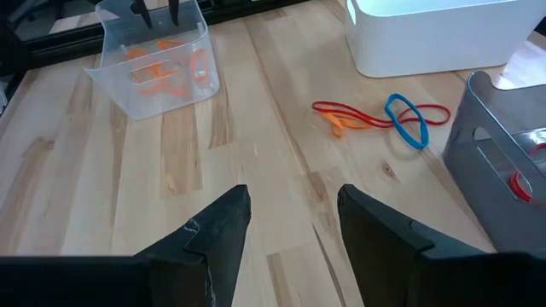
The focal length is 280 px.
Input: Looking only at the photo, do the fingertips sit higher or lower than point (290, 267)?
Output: Higher.
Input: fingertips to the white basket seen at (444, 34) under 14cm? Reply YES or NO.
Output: NO.
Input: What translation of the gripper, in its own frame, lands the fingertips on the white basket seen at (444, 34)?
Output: Right: 16.9cm; up: 6.9cm; forward: 21.8cm.
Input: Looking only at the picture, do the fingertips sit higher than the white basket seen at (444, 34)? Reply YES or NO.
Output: NO.
